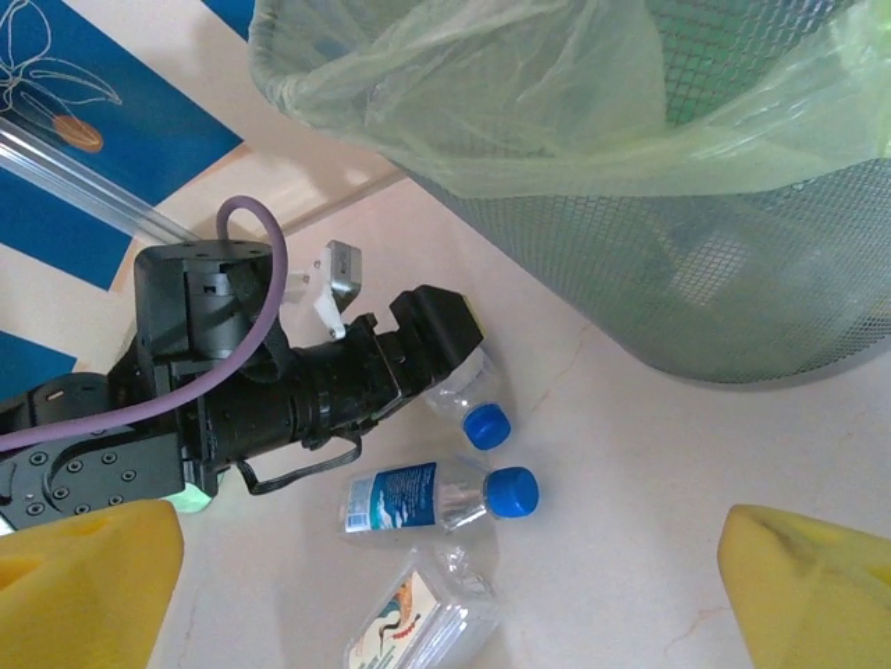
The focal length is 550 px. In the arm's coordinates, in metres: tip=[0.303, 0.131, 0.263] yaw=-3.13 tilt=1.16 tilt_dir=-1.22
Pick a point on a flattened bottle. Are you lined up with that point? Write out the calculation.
Flattened bottle: at (418, 613)
Going straight down, the gripper lands at: (767, 634)
Offset right in the image ≈ -0.168 m
Offset up in the image ≈ 0.013 m
Image right, in the arm's axes = (cos(yaw), sin(yaw)) = (cos(-3.13), sin(-3.13)) = (-1.000, -0.012)
Image up, in the arm's axes = (-sin(yaw), cos(yaw)) = (0.012, -1.000)
Move = offset right × image right + offset up × image up = -0.168 × (-1.000, -0.012) + 0.013 × (0.012, -1.000) = (0.168, -0.011) m
Target = tip + move = (0.303, 0.131) + (0.168, -0.011) = (0.471, 0.120) m
Length of the move = √(0.168² + (-0.011)²) = 0.168 m
Lined up (within 0.02 m)? 0.168 ≥ 0.02, so no
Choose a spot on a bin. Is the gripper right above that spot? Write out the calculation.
Bin: at (696, 209)
Going straight down, the gripper lands at: (767, 634)
Offset right in the image ≈ 0.046 m (measured parallel to the ground, though from here the point appears left of the landing spot)
Offset up in the image ≈ 0.101 m
Image right, in the arm's axes = (cos(yaw), sin(yaw)) = (cos(-3.13), sin(-3.13)) = (-1.000, -0.012)
Image up, in the arm's axes = (-sin(yaw), cos(yaw)) = (0.012, -1.000)
Move = offset right × image right + offset up × image up = 0.046 × (-1.000, -0.012) + 0.101 × (0.012, -1.000) = (-0.045, -0.102) m
Target = tip + move = (0.303, 0.131) + (-0.045, -0.102) = (0.258, 0.029) m
Length of the move = √((-0.045)² + (-0.102)²) = 0.111 m
Lined up (within 0.02 m)? 0.111 ≥ 0.02, so no
